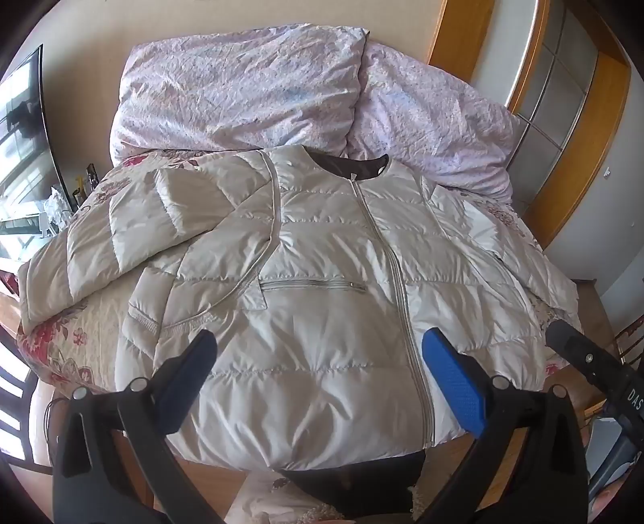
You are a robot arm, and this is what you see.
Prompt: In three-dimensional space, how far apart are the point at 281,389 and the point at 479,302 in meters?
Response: About 0.286 meters.

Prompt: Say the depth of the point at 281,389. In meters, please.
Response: About 0.189 meters.

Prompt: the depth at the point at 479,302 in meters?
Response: About 0.298 meters.

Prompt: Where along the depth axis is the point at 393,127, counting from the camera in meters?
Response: About 0.520 meters.

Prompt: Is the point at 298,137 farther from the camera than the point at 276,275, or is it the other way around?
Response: The point at 298,137.

